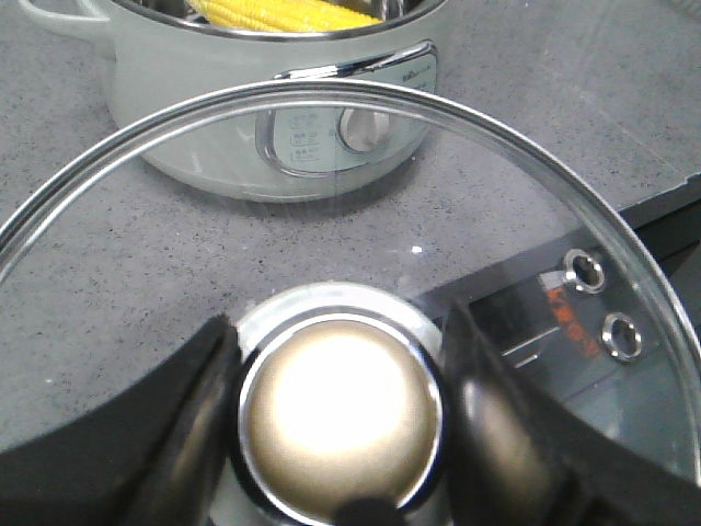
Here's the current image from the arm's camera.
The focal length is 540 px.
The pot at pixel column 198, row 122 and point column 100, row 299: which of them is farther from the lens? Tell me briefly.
Point column 100, row 299.
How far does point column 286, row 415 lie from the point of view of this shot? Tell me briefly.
Looks like 10.4 cm.
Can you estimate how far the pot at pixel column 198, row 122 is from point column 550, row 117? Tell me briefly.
It comes to 39.1 cm.
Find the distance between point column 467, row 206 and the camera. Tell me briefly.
It's about 39.9 cm away.
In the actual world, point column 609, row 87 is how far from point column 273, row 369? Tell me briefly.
They're about 51.5 cm apart.
